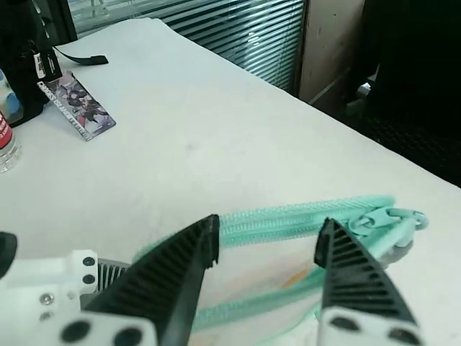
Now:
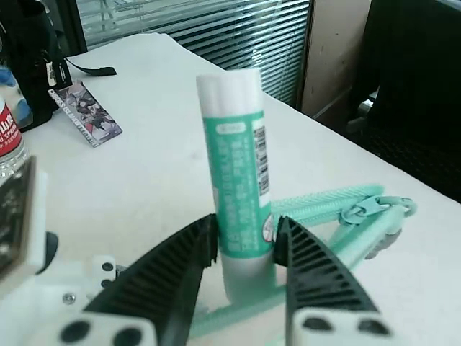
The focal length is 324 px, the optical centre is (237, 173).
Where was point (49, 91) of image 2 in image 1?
[38, 83]
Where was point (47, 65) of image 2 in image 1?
[35, 56]
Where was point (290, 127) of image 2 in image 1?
[288, 116]
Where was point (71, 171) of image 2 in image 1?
[64, 167]
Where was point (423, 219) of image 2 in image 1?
[423, 209]
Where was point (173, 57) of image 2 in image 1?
[166, 44]
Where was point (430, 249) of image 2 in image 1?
[430, 239]
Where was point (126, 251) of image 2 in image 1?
[122, 249]
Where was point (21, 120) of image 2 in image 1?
[11, 114]
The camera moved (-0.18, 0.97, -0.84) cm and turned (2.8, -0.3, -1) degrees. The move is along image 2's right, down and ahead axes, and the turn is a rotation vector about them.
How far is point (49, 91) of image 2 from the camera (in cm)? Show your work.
In image 1: (38, 83)
Lens distortion: small
Corrected for the turn = (38, 83) rotated by (-2.8, 0.3, 1) degrees = (44, 97)
Disparity in y = 97 − 91 = 6 px, too small to triangulate
Estimated depth ≈ 44.0 cm
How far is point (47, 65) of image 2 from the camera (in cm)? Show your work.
In image 1: (35, 56)
Lens distortion: small
Corrected for the turn = (35, 56) rotated by (-2.8, 0.3, 1) degrees = (43, 71)
Disparity in y = 71 − 65 = 6 px, too small to triangulate
Estimated depth ≈ 43.3 cm
